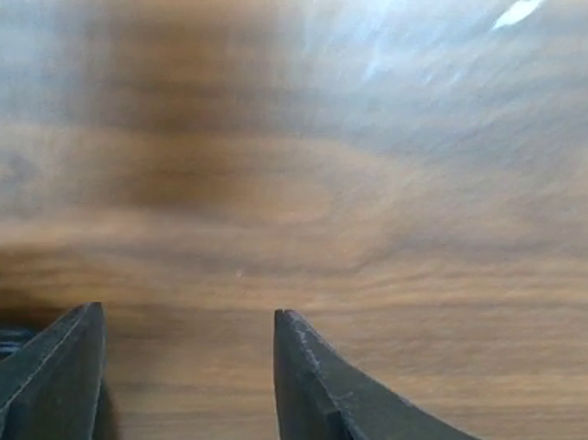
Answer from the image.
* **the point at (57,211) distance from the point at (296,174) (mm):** 65
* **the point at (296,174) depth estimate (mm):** 168
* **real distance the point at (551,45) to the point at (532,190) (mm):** 42
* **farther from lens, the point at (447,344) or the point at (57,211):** point at (447,344)
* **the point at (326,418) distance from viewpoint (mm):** 86
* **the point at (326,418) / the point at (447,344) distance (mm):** 139
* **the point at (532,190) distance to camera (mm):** 182
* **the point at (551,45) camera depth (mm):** 157
